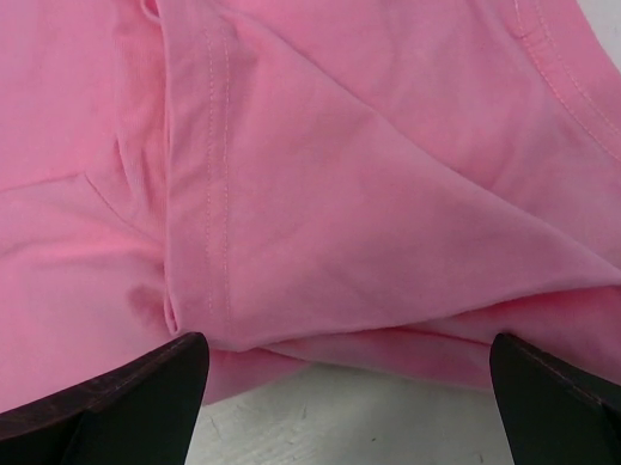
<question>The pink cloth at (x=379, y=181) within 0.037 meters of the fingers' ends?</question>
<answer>No</answer>
